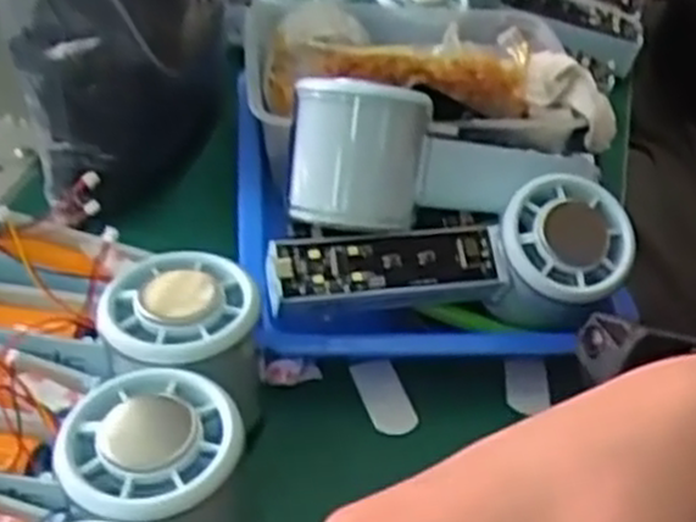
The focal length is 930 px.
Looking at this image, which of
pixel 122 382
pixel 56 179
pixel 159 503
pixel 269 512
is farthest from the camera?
pixel 56 179

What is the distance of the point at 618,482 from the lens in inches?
8.21

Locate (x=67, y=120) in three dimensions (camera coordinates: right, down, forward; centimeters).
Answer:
(-12.8, -6.4, 43.4)

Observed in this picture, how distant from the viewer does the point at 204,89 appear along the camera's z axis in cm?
47.9

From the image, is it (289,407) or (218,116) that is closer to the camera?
(289,407)

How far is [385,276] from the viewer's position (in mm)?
381

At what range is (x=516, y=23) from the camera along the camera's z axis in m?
0.515

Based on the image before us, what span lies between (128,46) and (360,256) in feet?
0.471

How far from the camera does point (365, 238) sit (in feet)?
1.269

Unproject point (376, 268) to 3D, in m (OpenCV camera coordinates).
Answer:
(0.011, 0.003, 0.382)

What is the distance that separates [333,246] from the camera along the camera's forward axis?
38.5 cm

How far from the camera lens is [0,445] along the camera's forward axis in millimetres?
325

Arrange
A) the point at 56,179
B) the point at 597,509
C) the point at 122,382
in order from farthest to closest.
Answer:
1. the point at 56,179
2. the point at 122,382
3. the point at 597,509

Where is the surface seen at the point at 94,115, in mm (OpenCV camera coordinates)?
(-115, -66, 431)

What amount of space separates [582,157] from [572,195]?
0.202ft

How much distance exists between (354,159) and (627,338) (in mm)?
142

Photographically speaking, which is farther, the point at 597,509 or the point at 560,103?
the point at 560,103

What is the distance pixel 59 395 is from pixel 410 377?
14.1 cm

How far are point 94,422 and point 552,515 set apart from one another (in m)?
0.160

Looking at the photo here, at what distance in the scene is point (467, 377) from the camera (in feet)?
1.306

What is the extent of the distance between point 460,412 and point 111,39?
22.3 centimetres

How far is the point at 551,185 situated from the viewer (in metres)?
0.393

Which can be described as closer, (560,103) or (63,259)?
(63,259)
